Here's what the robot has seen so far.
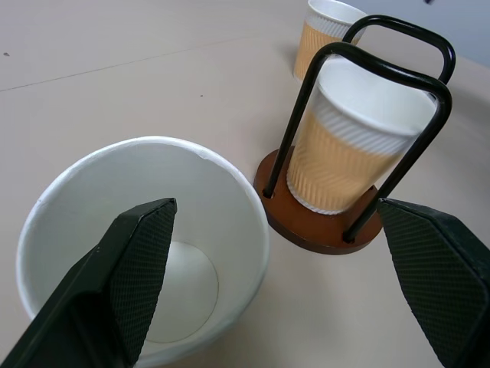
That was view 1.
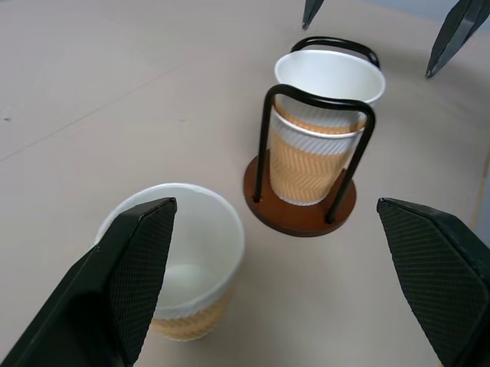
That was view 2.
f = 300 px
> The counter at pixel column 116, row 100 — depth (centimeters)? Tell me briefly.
I'd estimate 36.1 cm.
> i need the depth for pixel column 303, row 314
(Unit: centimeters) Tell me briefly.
Close to 21.0 cm.
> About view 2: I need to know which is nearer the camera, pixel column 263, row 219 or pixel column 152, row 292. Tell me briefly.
Pixel column 152, row 292 is closest.
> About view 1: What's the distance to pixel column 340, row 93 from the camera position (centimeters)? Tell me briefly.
It's about 16.1 cm away.
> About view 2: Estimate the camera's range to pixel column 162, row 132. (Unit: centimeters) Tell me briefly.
About 32.6 cm from the camera.
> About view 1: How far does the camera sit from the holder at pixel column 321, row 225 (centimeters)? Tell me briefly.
21.3 cm or so.
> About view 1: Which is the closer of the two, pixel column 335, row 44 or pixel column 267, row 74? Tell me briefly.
Pixel column 335, row 44, by the look of it.
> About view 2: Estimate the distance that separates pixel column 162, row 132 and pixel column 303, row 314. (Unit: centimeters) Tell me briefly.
It's about 22.8 cm.
